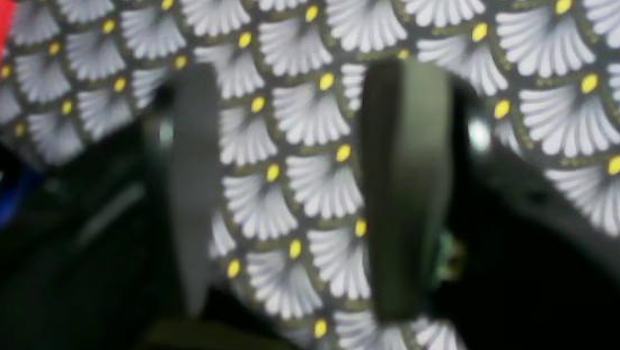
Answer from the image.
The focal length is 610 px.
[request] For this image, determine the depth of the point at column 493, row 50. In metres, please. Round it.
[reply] 0.21 metres
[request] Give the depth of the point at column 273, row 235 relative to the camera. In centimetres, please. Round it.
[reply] 23 centimetres
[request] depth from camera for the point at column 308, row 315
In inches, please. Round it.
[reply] 9 inches
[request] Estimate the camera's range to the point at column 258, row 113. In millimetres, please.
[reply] 234 millimetres
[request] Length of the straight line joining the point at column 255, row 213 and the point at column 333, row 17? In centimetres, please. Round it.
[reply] 8 centimetres
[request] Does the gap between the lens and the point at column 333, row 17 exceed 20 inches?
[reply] No
